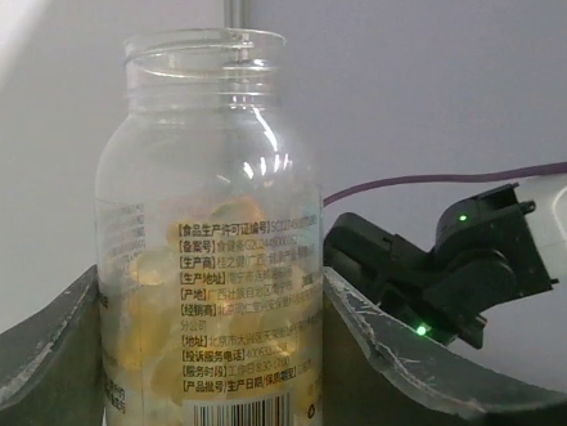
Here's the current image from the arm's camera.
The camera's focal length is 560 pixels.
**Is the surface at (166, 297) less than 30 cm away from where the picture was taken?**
Yes.

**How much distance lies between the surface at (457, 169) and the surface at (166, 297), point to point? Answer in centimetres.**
74.8 cm.

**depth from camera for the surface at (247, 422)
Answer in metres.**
0.107 m.

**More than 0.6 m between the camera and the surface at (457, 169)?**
Yes.

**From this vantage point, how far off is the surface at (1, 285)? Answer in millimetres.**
676 mm.

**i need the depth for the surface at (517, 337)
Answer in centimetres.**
81.3 cm.

